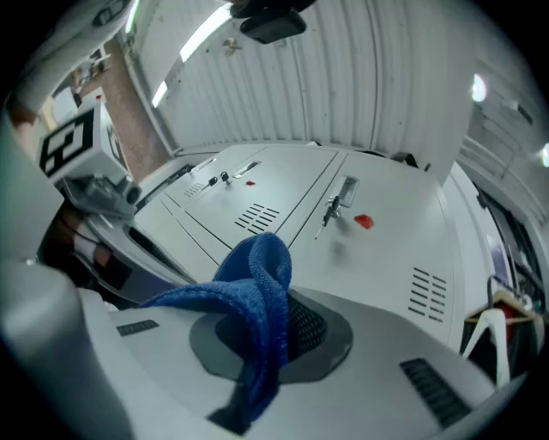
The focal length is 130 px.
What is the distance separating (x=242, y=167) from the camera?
1.307 ft

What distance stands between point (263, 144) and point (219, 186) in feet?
0.977

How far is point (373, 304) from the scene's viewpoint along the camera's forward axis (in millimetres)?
112

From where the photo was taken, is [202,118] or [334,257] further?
[202,118]

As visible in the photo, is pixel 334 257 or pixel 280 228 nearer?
pixel 334 257

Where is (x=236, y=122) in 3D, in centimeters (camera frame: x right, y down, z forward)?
(-46.3, -115.9, 130.9)

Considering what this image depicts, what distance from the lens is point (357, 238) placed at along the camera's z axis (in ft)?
0.560

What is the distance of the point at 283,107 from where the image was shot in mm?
1085

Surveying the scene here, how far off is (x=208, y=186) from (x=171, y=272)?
13.62 inches

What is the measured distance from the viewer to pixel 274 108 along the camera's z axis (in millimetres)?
1112

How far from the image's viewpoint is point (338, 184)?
25.4cm

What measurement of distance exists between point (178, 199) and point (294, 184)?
36.4 centimetres

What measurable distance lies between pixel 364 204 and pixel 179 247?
36.5cm

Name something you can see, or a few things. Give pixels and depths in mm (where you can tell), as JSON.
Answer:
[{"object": "white hanger", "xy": [494, 321]}, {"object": "blue cloth", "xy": [256, 296]}, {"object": "pale grey locker doors", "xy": [359, 231], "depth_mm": 177}]

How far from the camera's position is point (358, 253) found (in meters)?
0.156

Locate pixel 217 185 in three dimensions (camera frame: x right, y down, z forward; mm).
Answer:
(-169, -100, 356)

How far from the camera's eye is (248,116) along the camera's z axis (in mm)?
1225

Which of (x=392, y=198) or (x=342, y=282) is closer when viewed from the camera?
(x=342, y=282)
